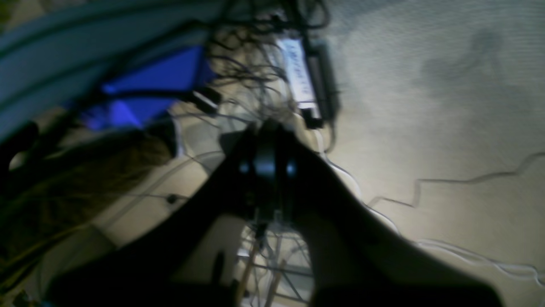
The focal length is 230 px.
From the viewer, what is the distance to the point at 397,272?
4.7 cm

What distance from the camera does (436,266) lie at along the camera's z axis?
0.161 ft

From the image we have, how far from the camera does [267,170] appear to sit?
3.46 inches

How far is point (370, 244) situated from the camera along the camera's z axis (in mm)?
55

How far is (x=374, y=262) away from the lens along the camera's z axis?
1.96 inches
